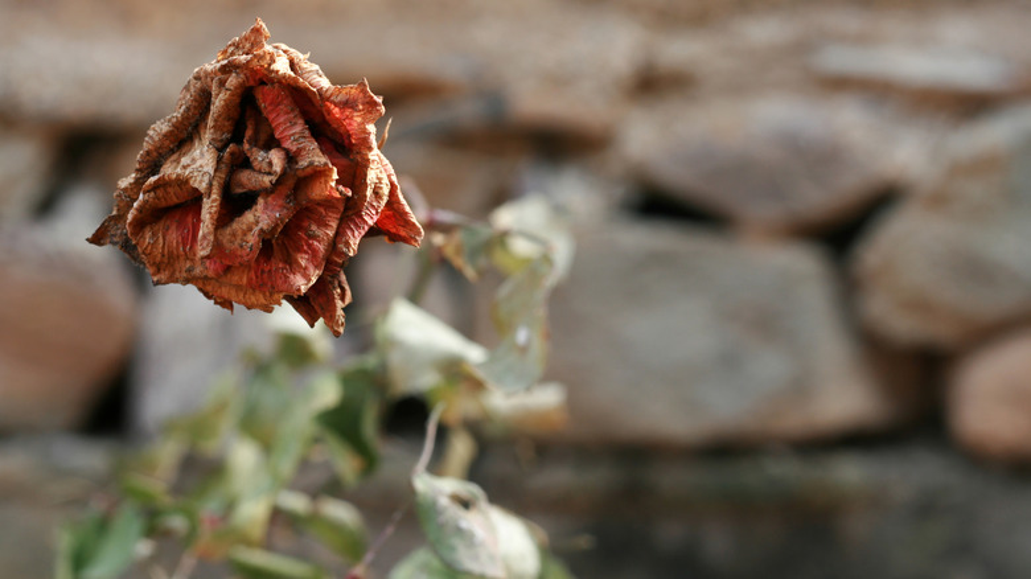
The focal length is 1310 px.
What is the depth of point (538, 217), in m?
0.336
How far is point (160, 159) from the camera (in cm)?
23.5
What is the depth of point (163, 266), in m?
0.230
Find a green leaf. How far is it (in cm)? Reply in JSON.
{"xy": [520, 329], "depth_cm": 30.5}
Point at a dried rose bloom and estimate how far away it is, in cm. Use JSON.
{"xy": [261, 184], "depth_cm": 22.5}
